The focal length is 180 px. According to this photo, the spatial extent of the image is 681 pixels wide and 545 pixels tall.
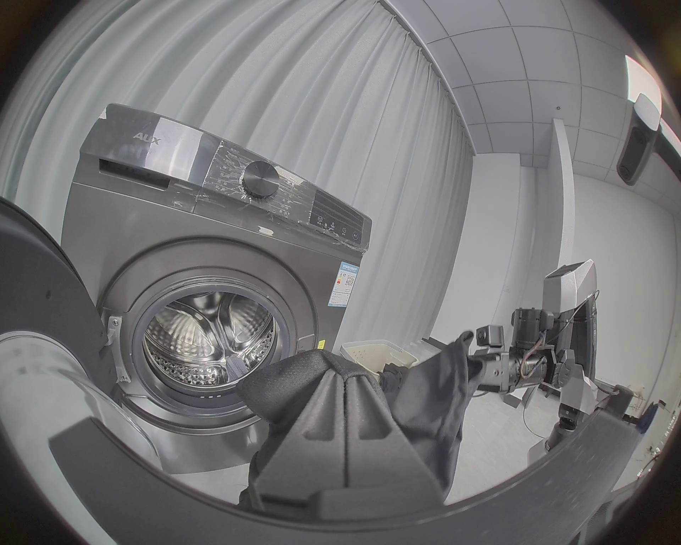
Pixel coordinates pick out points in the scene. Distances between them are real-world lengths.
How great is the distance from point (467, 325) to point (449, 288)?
53.1 cm

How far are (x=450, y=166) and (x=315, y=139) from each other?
162.5 cm

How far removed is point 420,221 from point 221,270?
58.29 inches

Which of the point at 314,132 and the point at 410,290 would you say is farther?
the point at 410,290

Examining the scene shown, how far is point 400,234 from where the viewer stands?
50.21 inches

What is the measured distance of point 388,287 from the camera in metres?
1.339

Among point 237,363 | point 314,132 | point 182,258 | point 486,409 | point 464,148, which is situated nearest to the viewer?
point 182,258

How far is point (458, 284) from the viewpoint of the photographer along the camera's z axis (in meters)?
2.139

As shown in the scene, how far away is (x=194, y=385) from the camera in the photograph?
32.7cm

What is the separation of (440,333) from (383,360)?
64.00 inches

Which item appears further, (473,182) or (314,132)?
(473,182)

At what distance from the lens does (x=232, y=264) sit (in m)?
0.283

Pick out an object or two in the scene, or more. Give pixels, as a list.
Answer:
- garment (432, 398)

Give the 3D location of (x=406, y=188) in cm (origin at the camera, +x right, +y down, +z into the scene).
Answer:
(47.4, -59.4, 119.6)

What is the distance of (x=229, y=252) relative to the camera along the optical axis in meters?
0.273

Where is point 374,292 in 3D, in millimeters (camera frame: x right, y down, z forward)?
(234, 140, 1244)

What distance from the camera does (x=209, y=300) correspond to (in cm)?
51.0

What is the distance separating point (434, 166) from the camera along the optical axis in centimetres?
138.9
